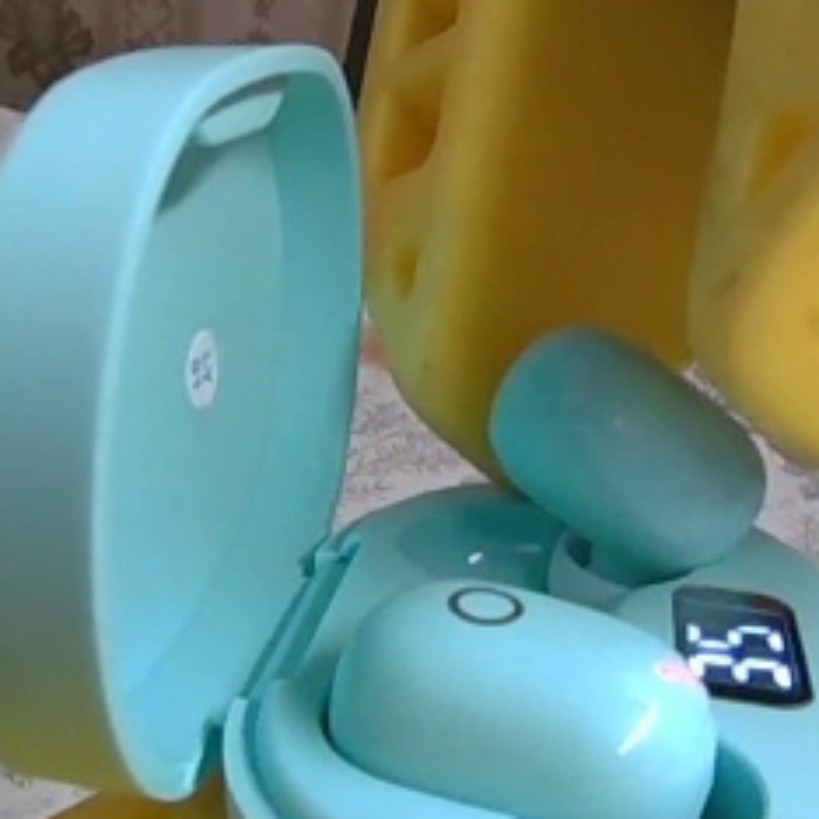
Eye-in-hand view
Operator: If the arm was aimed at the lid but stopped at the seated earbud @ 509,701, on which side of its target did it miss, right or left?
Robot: Right
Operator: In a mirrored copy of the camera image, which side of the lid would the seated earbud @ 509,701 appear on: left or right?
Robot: Left
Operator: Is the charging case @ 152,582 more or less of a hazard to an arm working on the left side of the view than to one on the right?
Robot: More
